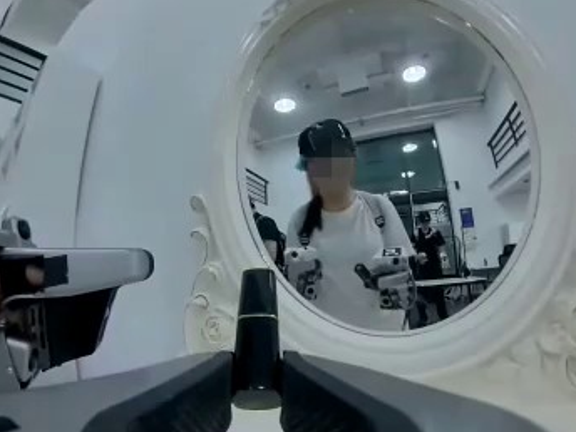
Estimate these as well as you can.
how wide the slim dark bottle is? about 0.8 inches
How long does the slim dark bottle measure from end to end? about 2.7 inches
